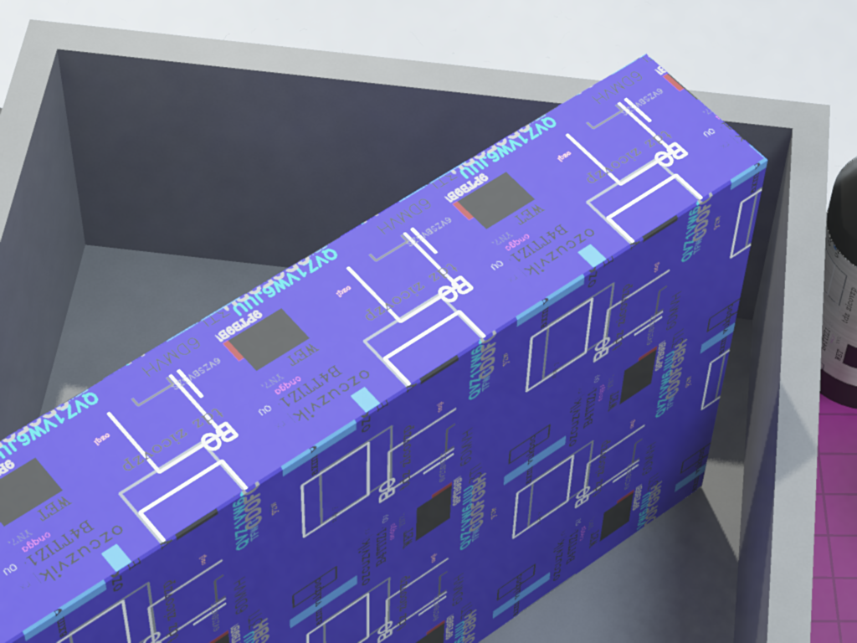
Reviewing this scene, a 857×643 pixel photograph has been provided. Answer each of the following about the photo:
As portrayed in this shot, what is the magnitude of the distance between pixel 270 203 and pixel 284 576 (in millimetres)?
246

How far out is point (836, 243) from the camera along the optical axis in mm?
918

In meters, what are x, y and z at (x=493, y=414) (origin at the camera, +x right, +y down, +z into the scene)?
(0.021, 0.030, 0.788)

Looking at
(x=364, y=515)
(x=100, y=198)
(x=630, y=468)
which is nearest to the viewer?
(x=364, y=515)

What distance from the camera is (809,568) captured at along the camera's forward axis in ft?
2.601

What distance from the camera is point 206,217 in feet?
3.248

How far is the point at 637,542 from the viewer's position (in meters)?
0.935

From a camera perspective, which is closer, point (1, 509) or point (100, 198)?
point (1, 509)

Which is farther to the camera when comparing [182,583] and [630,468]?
[630,468]

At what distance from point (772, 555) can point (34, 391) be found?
0.307 metres

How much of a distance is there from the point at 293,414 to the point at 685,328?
0.170 metres

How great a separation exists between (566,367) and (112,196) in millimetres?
261

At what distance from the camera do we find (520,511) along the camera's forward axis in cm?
85.3

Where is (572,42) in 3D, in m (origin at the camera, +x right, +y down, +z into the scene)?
(0.125, -0.243, 2.158)

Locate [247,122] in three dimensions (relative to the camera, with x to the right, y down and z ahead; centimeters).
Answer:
(-6.9, -7.5, 94.1)

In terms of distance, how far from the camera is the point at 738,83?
2133 mm

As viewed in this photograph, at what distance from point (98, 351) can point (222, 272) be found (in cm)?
6.2

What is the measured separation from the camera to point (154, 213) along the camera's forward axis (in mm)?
992

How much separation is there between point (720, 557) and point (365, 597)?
174 mm

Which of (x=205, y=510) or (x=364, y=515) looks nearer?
(x=205, y=510)

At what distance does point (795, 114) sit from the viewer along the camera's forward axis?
909 mm

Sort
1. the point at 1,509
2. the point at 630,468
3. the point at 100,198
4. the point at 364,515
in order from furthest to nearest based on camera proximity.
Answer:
the point at 100,198
the point at 630,468
the point at 364,515
the point at 1,509

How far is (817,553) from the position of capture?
3.073 feet
